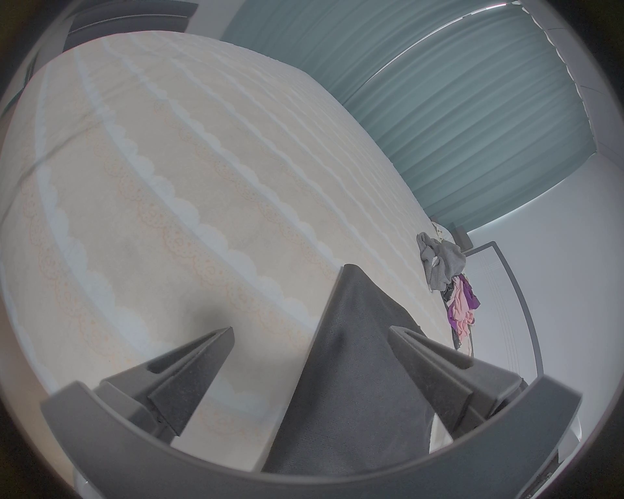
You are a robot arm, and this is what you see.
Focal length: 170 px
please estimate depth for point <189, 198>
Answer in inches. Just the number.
4.3
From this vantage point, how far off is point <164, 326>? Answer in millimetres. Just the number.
71
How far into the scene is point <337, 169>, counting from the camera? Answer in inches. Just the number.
11.9
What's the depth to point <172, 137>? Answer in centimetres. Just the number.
11.1
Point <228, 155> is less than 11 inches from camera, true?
Yes.
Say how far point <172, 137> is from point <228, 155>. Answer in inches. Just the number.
2.3
